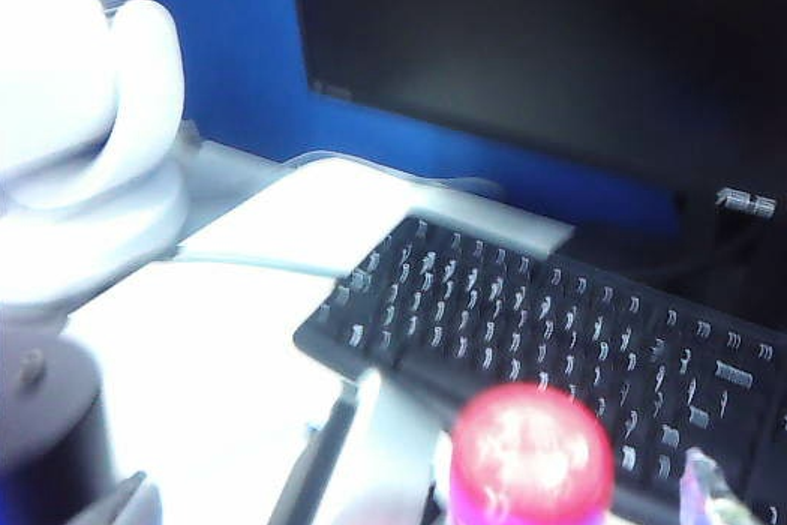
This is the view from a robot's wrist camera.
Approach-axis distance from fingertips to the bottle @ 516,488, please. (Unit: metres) Roughly 0.020m.
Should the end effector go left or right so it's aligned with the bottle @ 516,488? Hmm, right.
